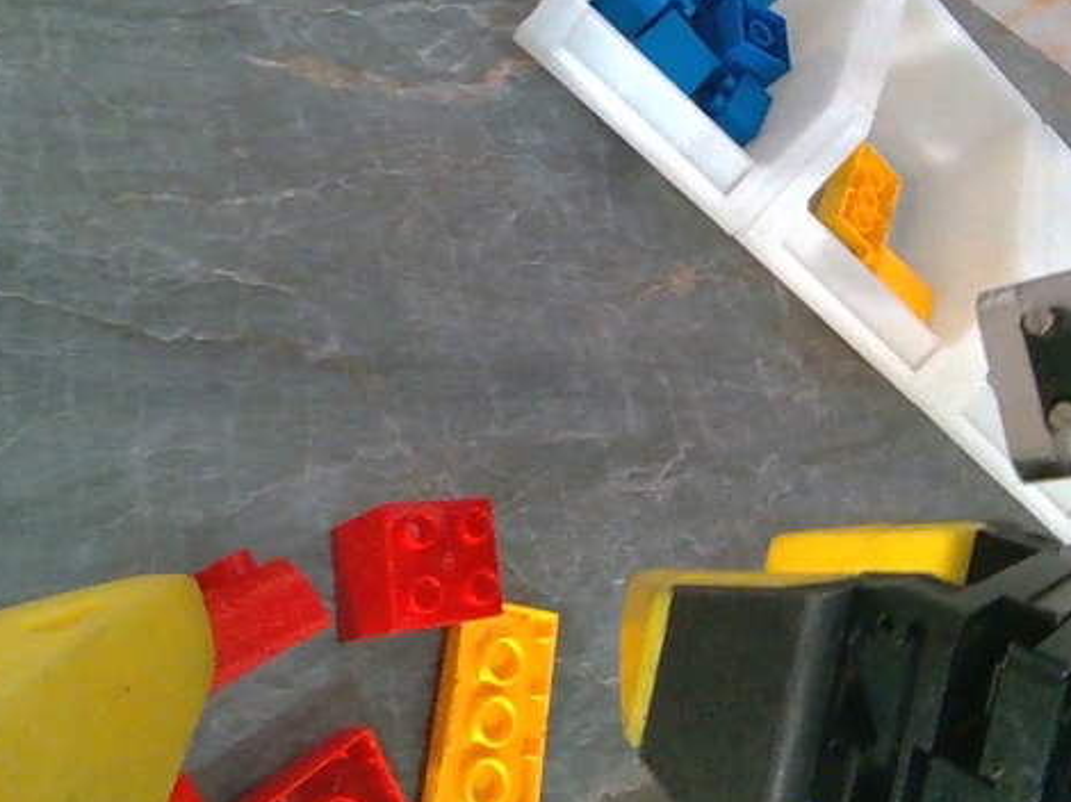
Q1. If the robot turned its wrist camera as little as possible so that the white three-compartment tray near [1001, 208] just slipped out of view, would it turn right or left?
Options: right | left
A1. left

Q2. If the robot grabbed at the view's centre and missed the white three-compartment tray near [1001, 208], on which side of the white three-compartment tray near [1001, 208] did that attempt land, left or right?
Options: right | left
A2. left

